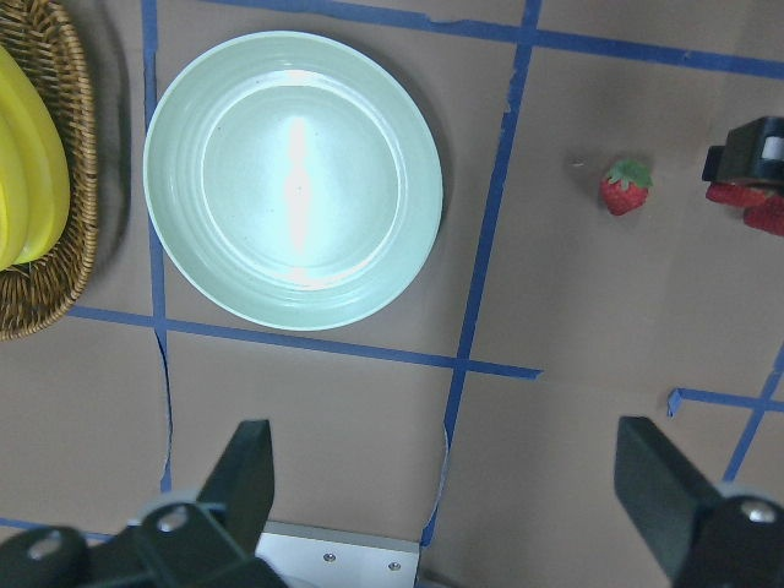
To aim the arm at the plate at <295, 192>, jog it nine centimetres to the left and six centimetres up.
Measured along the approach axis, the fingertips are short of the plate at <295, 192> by twenty-five centimetres.
